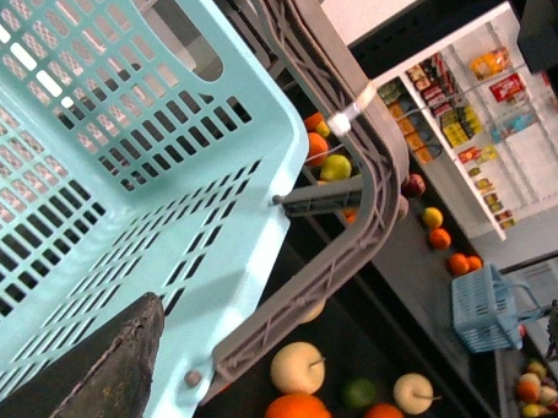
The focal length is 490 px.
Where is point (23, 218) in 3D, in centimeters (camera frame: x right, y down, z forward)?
(-19.7, 0.8, 39.0)

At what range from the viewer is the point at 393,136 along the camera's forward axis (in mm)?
216

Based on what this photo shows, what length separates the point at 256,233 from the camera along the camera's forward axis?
0.913 ft

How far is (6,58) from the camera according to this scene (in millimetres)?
410

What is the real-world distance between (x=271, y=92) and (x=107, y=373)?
33.7cm

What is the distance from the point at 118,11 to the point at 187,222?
169mm

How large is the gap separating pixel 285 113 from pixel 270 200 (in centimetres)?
10.7

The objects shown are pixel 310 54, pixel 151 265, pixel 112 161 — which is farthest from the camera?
pixel 112 161

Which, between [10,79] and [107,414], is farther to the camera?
[10,79]

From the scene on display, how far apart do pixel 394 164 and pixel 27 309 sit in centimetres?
29.3

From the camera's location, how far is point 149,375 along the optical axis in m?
0.097

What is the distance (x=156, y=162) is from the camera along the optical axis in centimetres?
44.3

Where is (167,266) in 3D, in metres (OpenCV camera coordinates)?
(-0.071, 0.037, 0.316)

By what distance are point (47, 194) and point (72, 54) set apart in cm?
11.5

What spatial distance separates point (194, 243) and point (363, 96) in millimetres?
168

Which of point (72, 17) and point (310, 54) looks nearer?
point (310, 54)

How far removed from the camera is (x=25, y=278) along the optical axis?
37.7 cm

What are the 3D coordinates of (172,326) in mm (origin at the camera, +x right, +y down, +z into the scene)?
(-52, 58, 245)

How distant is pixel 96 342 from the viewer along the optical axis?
0.274ft

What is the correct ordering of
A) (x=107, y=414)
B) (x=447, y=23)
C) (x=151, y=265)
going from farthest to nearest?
(x=447, y=23)
(x=151, y=265)
(x=107, y=414)

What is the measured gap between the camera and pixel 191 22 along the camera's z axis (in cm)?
38.0

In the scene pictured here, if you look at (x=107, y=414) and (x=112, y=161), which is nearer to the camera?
(x=107, y=414)

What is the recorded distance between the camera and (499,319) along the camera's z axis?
58.71 inches
